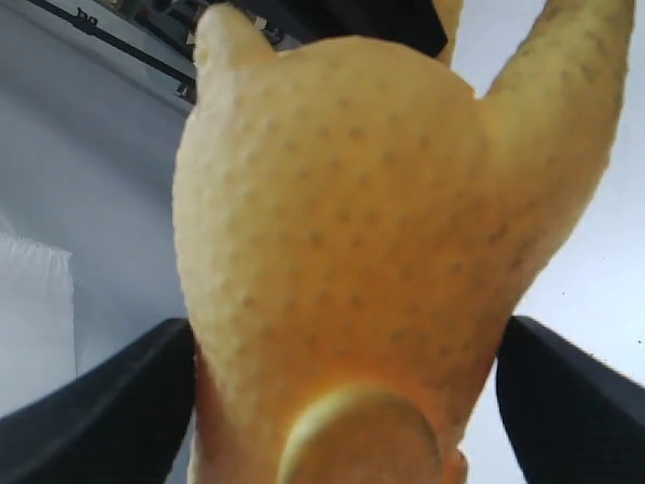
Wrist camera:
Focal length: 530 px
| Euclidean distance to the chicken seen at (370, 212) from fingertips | 5 cm |
